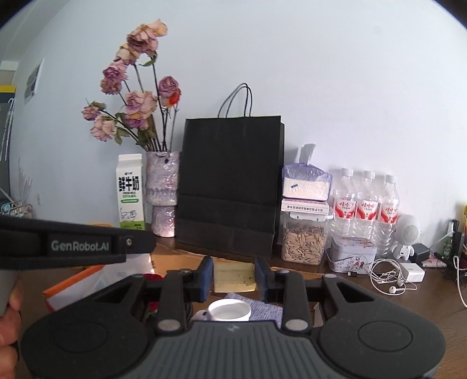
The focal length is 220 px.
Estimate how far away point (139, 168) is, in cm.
53.5
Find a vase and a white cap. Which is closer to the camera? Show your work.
Vase: at (161, 163), depth ≈ 53.8 cm
White cap: at (346, 171), depth ≈ 47.9 cm
Compare the depths: 47.9 < 53.8
Answer: white cap
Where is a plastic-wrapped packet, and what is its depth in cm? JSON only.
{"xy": [305, 180], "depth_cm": 42.2}
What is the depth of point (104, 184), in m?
0.79
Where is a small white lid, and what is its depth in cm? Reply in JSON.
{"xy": [391, 179], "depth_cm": 44.3}
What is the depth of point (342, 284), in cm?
7.9
